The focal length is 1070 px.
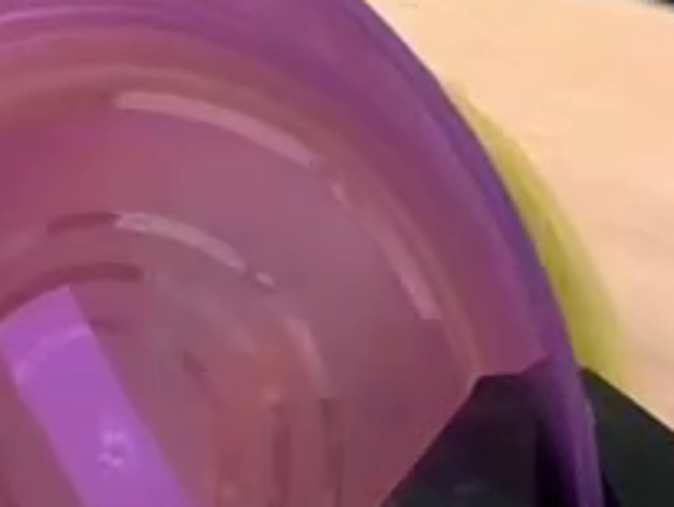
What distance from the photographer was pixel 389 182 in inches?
4.95

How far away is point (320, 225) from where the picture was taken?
134 mm

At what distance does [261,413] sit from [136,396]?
0.056 feet

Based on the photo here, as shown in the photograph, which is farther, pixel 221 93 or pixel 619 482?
pixel 221 93

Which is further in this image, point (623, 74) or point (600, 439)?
point (623, 74)

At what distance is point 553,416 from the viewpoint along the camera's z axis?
0.295 feet

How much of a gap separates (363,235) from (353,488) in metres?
0.032

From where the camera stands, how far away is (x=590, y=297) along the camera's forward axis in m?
0.189

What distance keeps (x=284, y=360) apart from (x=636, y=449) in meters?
0.064

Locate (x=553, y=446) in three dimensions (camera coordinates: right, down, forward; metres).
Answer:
(0.018, 0.016, 0.086)

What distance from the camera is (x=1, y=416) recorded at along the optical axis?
0.146 meters

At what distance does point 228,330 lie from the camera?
0.462 feet

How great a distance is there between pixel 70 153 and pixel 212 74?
23mm

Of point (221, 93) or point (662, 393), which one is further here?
point (662, 393)

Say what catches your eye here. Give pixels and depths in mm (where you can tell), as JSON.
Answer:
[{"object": "yellow bowl", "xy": [583, 301]}, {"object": "purple bowl", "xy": [21, 261], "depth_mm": 144}]

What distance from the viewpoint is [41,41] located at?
0.431ft

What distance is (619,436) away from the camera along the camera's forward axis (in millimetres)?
85

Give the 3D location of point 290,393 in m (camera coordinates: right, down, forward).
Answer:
(-0.006, 0.018, 0.139)
